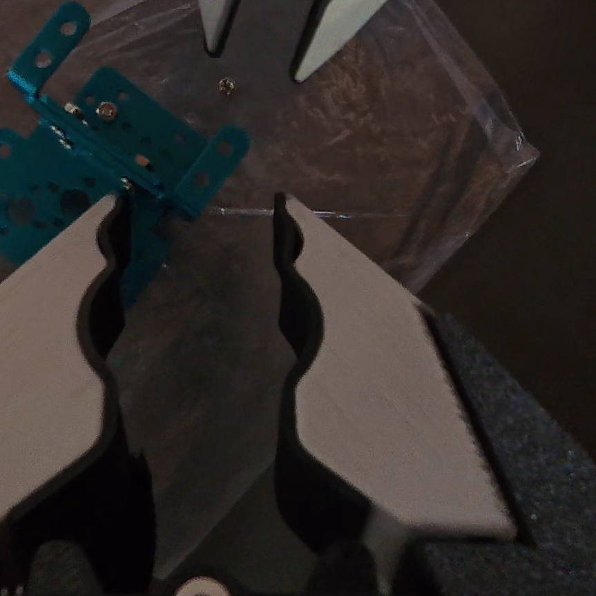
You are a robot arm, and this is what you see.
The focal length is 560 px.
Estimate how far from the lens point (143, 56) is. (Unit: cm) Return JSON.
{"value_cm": 17.1}

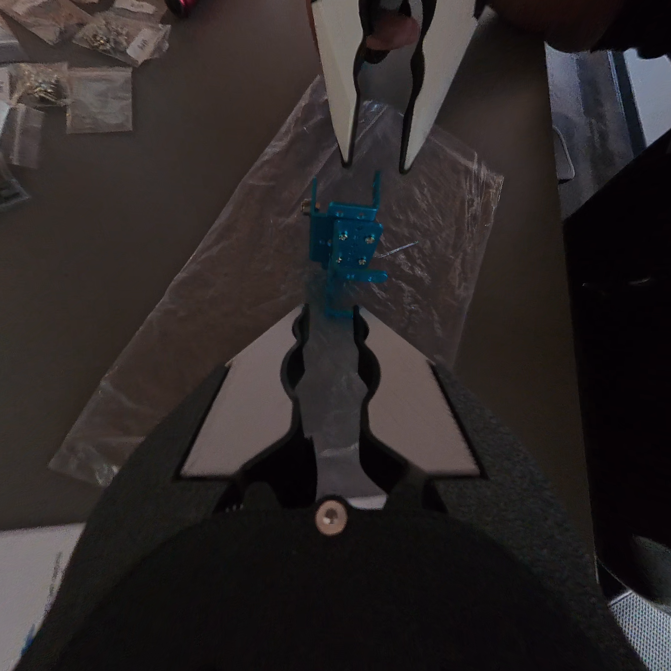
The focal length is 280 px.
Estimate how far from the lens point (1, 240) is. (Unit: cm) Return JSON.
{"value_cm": 15.9}

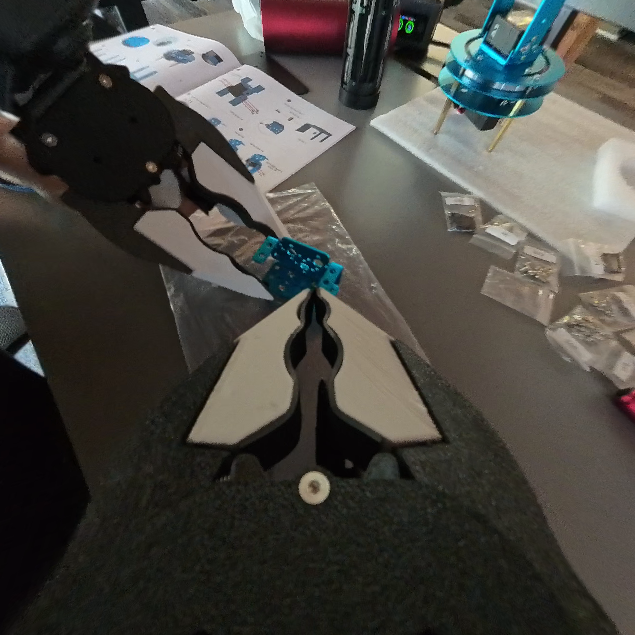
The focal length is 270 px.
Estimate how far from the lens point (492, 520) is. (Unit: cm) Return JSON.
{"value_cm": 5.0}

